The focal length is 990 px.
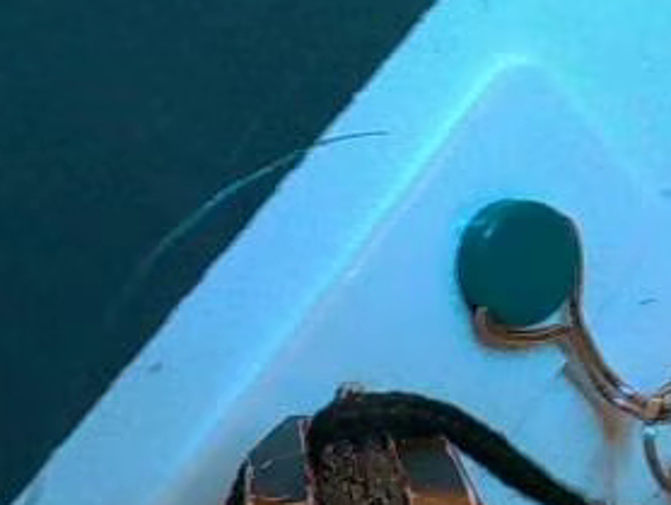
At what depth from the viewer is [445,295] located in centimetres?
15.7

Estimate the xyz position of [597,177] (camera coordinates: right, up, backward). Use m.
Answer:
(0.042, 0.012, -0.168)

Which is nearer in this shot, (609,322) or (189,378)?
(189,378)

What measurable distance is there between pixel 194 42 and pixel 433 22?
38 mm

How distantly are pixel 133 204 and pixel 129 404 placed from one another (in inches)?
1.15

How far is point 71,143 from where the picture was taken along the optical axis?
0.456 feet

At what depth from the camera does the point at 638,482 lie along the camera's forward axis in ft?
0.564

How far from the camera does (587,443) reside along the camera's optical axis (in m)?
0.168

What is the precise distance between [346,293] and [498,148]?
35 mm

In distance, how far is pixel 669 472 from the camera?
175 mm

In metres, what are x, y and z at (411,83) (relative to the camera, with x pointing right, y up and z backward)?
(0.011, 0.026, -0.156)

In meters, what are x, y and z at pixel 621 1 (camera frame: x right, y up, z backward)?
(0.046, 0.041, -0.170)

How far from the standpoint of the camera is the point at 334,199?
0.494 feet

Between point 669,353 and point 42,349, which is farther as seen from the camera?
point 669,353

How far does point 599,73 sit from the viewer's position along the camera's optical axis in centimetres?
16.8

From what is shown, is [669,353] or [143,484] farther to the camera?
[669,353]

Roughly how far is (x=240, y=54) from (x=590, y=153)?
6.0 cm

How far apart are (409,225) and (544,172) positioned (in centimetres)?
2.6

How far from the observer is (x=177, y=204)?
0.144m

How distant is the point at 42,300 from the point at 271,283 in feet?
0.110

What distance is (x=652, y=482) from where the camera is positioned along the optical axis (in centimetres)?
17.3
